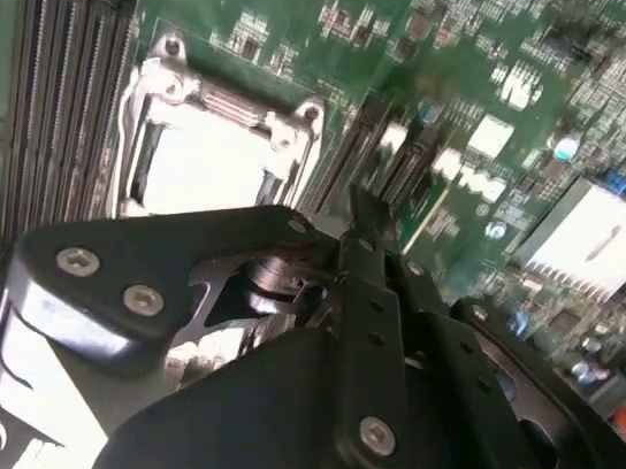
Q1. Which is nearer to us in this shot, the spot at (583, 120) or the spot at (389, 328)?
A1. the spot at (389, 328)

Q2. which one is more distant the spot at (192, 16) or the spot at (89, 279)
A2. the spot at (192, 16)

Q3. Could you check if the spot at (254, 5) is closer to the camera than 100 mm?
A3. no

Q4. Find the distance between the spot at (45, 62) and the camera.
A4. 173 mm

Q5. Let me know the depth of the spot at (562, 140).
A5. 166 mm

